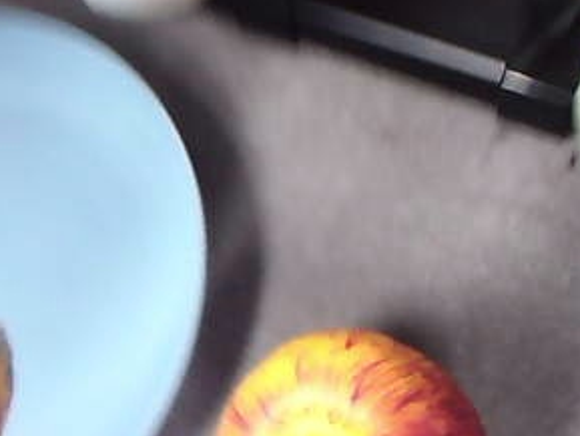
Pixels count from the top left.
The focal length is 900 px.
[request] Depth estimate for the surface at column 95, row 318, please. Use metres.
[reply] 0.303
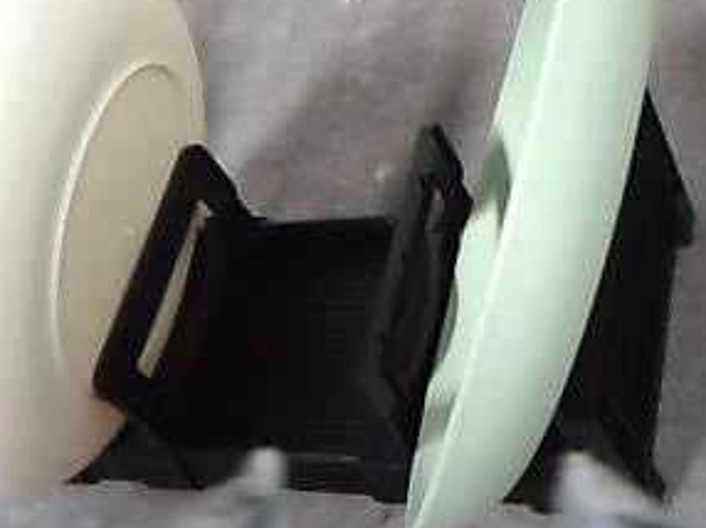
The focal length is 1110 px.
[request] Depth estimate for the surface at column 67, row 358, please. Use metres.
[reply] 0.355
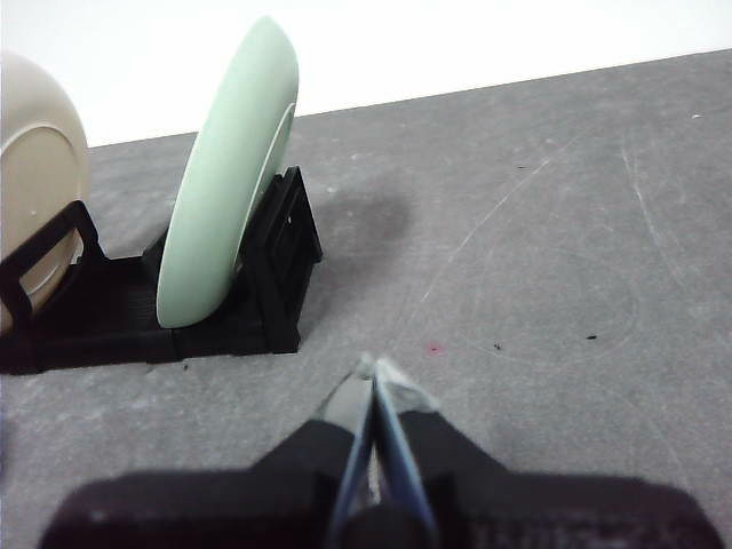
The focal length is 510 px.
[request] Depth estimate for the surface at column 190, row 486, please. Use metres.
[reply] 0.055
